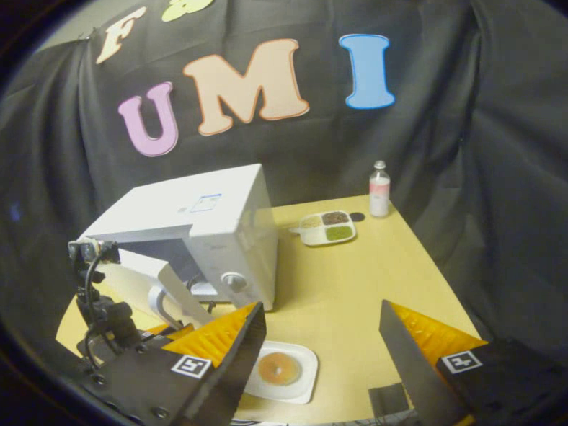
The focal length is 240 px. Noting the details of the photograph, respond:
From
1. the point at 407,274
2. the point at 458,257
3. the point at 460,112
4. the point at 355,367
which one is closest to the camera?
the point at 355,367

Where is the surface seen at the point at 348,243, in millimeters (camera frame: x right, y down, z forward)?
(175, 97, 608)

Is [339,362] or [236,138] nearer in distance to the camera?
[339,362]

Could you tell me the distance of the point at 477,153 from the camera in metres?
0.568

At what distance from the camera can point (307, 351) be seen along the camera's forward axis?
13.73 inches

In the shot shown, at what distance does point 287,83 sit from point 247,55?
0.172 metres

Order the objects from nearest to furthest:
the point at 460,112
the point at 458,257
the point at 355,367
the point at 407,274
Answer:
the point at 355,367
the point at 407,274
the point at 460,112
the point at 458,257

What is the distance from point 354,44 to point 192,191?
0.654 meters

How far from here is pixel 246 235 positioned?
372mm

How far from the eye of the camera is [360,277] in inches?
19.30

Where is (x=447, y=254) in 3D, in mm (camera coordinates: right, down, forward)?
(754, 228, 859)

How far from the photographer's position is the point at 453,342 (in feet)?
0.231

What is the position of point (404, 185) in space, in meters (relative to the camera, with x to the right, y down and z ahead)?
(0.448, -0.118, 0.772)

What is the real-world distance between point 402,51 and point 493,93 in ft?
1.092

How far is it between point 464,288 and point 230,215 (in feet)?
3.437

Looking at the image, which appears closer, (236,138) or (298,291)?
(298,291)

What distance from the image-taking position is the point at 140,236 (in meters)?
0.389

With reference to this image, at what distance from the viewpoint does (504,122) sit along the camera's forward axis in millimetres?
393

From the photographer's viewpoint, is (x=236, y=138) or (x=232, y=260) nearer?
(x=232, y=260)

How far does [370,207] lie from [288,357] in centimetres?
53.8

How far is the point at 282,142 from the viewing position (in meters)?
0.723

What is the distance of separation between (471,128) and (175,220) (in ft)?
3.068

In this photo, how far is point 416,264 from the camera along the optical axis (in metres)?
0.469
